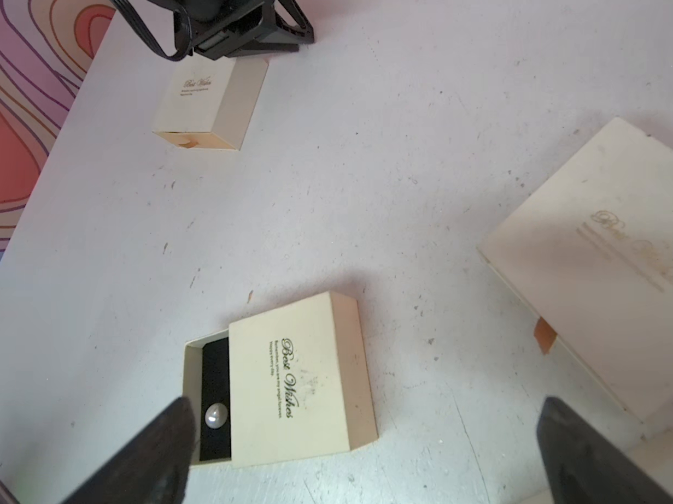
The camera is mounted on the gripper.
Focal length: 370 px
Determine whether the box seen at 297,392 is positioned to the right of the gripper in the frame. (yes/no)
no
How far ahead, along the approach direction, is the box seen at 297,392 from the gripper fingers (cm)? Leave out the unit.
8.4
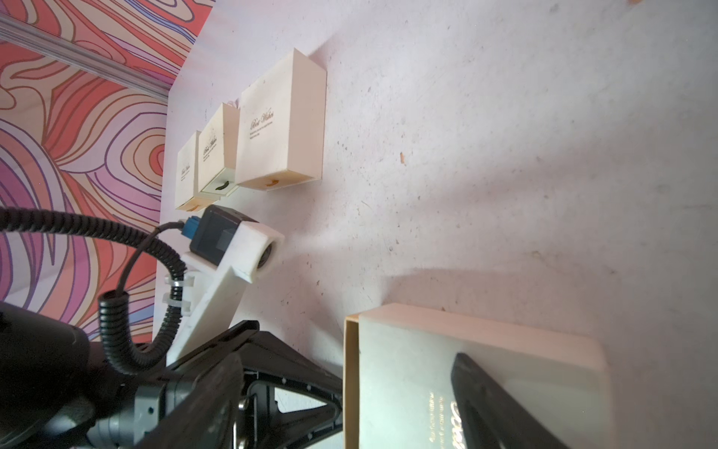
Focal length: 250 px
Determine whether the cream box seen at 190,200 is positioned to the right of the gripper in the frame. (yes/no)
no
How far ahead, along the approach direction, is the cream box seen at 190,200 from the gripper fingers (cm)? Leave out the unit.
27.7
